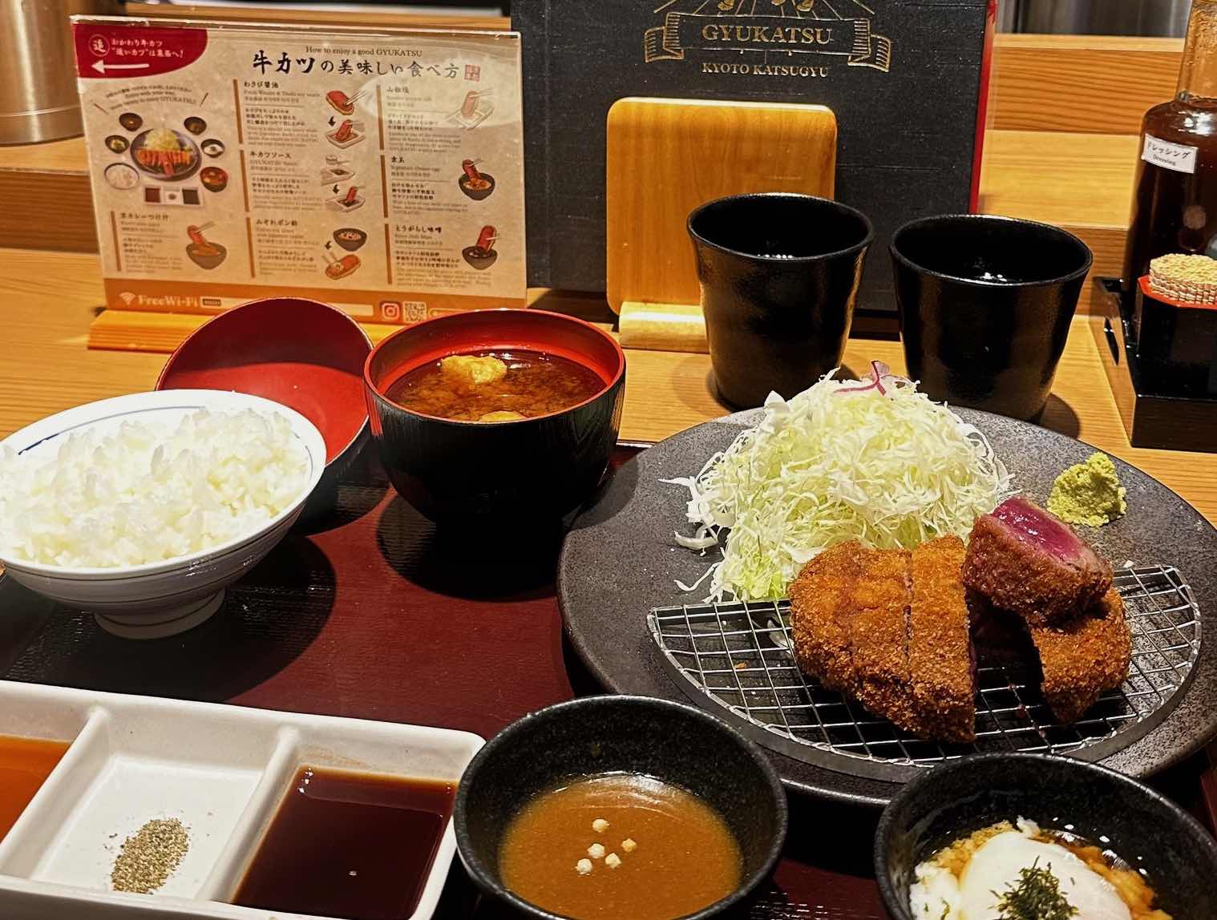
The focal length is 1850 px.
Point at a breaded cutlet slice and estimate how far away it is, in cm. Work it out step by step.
Position in the image: (940, 644)
Edges: (937, 539), (947, 739)
Span in the image = √((947 - 937)² + (739 - 539)²) = 200 px
Physical span ≈ 7.7 cm
Depth = focal length · physical span / span in the image = 1850 · 7.7 / 200 = 71.2 cm
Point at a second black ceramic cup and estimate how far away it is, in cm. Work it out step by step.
Position in the image: (777, 290)
Edges: (757, 404), (791, 195)
Span in the image = √((791 - 757)² + (404 - 195)²) = 212 px
Physical span ≈ 10.6 cm
Depth = focal length · physical span / span in the image = 1850 · 10.6 / 212 = 92.5 cm
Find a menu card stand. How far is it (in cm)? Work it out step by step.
Position in the image: (684, 180)
Edges: (608, 304), (767, 102)
Span in the image = √((767 - 608)² + (304 - 102)²) = 257 px
Physical span ≈ 13.5 cm
Depth = focal length · physical span / span in the image = 1850 · 13.5 / 257 = 97.2 cm
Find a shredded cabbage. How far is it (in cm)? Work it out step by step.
Position in the image: (836, 482)
Edges: (678, 533), (984, 438)
Span in the image = √((984 - 678)² + (533 - 438)²) = 320 px
Physical span ≈ 14.4 cm
Depth = focal length · physical span / span in the image = 1850 · 14.4 / 320 = 83.2 cm
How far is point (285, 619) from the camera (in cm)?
79.6
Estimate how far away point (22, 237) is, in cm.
113.6
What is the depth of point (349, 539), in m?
0.85
